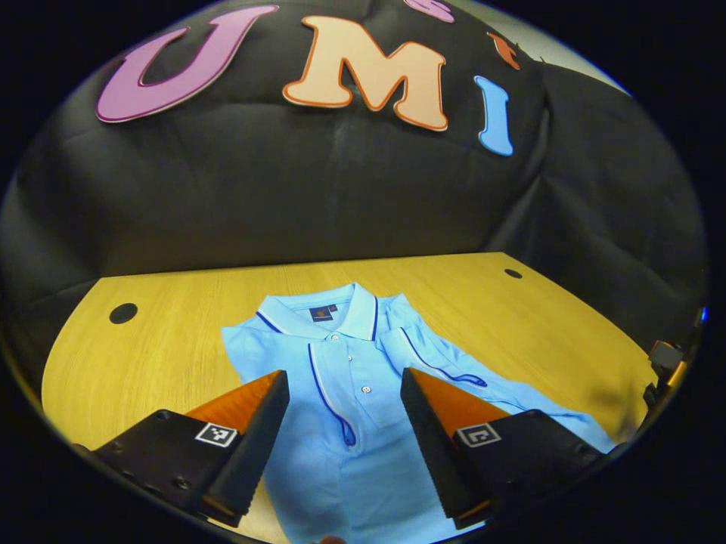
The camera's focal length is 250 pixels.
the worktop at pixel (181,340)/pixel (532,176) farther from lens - Pixel (532,176).
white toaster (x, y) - Not visible.
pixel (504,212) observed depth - 63.8 cm.
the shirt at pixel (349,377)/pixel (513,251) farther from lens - Pixel (513,251).
